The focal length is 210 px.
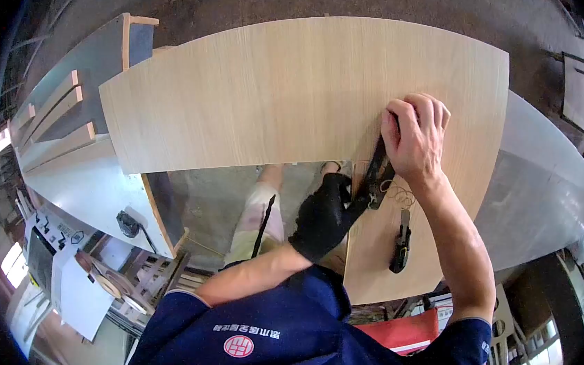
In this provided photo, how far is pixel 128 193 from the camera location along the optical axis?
0.427m

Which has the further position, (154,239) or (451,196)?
(154,239)

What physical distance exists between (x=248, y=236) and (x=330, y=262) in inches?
9.40

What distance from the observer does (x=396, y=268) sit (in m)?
0.432

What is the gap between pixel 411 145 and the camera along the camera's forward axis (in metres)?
0.243

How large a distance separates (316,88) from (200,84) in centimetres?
17.3

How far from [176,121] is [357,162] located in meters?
0.303

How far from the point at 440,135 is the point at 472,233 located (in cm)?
15.6

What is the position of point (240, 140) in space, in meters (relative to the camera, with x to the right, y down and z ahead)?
(-0.080, -0.064, 0.321)

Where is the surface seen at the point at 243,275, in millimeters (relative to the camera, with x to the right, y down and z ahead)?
(-80, 152, 320)

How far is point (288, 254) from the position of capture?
0.322 metres

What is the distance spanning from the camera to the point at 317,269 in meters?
0.532

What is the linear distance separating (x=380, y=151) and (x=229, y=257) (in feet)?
1.498

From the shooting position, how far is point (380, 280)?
0.486 meters

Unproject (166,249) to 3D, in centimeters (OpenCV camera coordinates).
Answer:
(-36.8, 19.9, 52.6)

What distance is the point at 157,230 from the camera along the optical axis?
482 millimetres

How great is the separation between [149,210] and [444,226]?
0.616 m

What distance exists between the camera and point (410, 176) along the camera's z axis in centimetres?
28.2

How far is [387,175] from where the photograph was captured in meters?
0.324

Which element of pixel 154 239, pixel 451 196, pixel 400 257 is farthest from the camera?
pixel 154 239

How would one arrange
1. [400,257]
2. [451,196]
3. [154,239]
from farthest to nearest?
[154,239] > [400,257] > [451,196]
